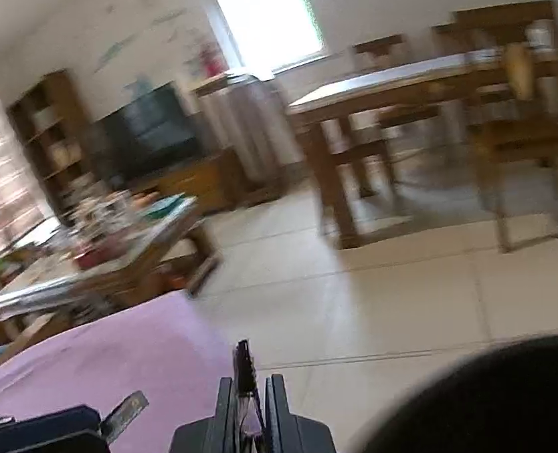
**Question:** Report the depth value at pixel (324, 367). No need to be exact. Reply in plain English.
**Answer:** Along the camera's viewing axis, pixel (324, 367) is 135 cm out.

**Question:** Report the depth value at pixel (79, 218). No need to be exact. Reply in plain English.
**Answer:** Along the camera's viewing axis, pixel (79, 218) is 260 cm out.

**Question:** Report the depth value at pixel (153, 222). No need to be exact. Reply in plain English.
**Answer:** Along the camera's viewing axis, pixel (153, 222) is 223 cm out.

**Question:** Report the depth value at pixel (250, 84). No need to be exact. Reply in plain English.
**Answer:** Along the camera's viewing axis, pixel (250, 84) is 345 cm out.

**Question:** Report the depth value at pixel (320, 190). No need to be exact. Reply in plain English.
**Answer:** Along the camera's viewing axis, pixel (320, 190) is 211 cm out.

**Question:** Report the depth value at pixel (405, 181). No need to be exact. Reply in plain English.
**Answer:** Along the camera's viewing axis, pixel (405, 181) is 270 cm out.

